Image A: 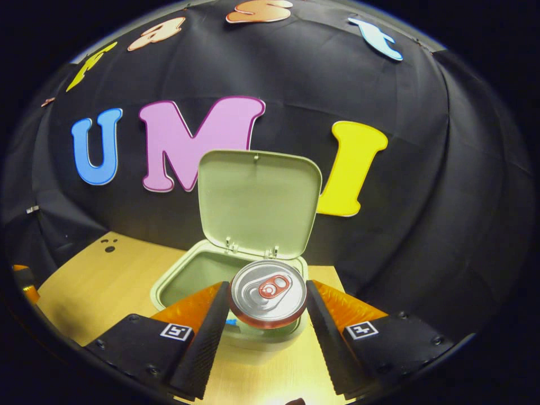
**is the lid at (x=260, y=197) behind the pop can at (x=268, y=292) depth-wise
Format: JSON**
{"value": true}

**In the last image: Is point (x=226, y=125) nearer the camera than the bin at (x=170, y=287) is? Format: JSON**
{"value": false}

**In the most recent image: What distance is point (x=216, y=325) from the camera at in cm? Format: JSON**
{"value_cm": 8.0}

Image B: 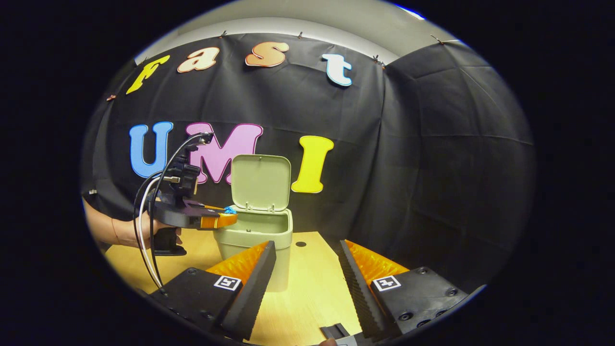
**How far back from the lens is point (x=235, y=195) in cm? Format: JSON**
{"value_cm": 45.7}

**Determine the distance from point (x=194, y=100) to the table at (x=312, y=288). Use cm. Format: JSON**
{"value_cm": 94.1}

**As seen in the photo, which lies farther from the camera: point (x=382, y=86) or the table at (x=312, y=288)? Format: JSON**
{"value": "point (x=382, y=86)"}

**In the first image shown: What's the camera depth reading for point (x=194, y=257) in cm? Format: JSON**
{"value_cm": 28.5}

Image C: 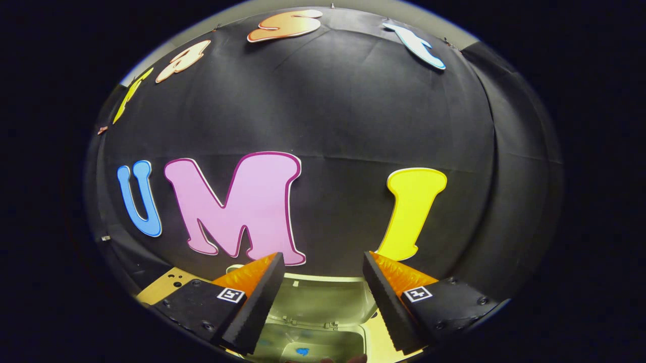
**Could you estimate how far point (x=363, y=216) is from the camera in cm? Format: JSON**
{"value_cm": 30.8}

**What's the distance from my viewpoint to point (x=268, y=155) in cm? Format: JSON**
{"value_cm": 26.4}

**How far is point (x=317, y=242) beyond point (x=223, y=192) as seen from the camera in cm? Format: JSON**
{"value_cm": 4.6}

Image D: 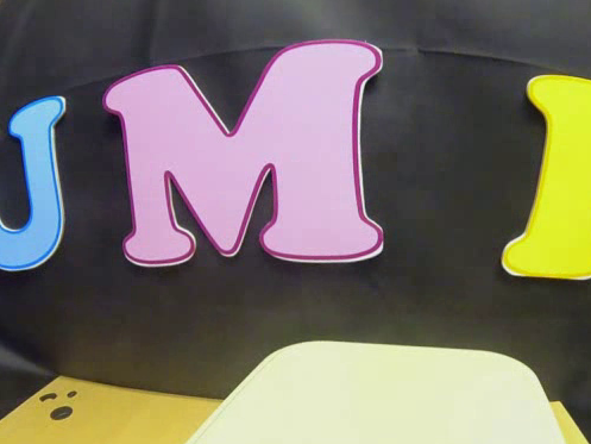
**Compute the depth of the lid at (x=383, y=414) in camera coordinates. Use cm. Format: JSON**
{"value_cm": 17.8}

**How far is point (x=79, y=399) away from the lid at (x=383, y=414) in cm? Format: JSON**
{"value_cm": 72.0}

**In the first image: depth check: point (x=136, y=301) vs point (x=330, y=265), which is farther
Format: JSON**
{"value": "point (x=330, y=265)"}

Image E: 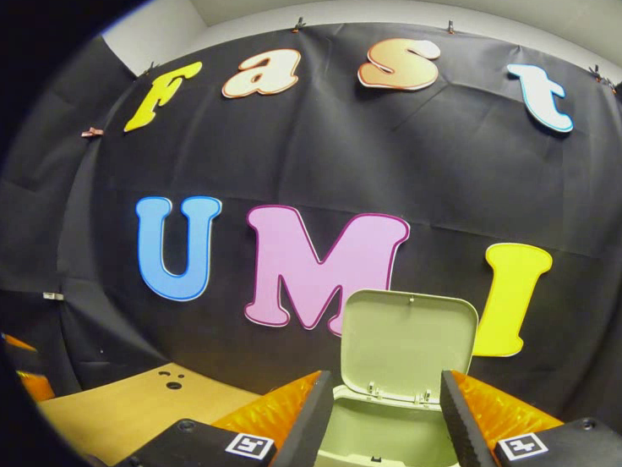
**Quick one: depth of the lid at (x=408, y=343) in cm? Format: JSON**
{"value_cm": 32.2}

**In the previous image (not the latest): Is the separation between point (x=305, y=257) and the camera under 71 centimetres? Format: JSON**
{"value": true}

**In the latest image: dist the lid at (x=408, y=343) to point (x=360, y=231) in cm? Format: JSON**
{"value_cm": 26.7}

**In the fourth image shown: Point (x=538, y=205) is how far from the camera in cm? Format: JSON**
{"value_cm": 37.9}

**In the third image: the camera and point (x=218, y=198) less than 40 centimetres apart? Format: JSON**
{"value": true}

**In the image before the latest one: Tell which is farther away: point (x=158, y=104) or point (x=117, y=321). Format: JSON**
{"value": "point (x=117, y=321)"}

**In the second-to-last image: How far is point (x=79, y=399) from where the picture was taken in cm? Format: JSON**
{"value_cm": 61.6}

